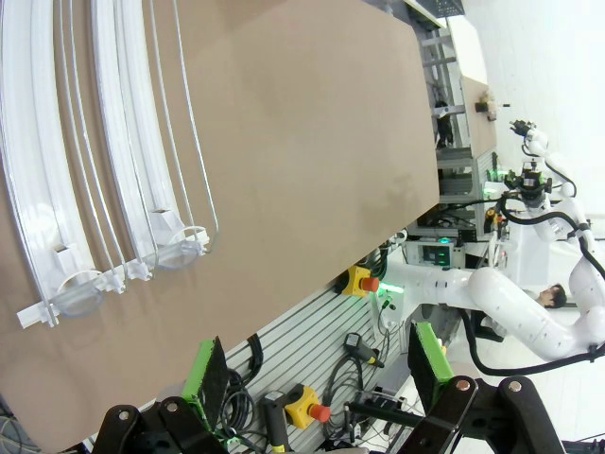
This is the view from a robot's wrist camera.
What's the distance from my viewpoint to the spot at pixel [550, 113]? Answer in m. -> 3.239m
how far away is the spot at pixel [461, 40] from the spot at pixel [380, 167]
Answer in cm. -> 241.1cm
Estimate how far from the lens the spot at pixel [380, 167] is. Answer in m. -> 0.769m
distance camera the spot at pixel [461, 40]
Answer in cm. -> 228.8cm
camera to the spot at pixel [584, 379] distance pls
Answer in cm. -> 242.0cm
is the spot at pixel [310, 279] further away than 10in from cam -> yes
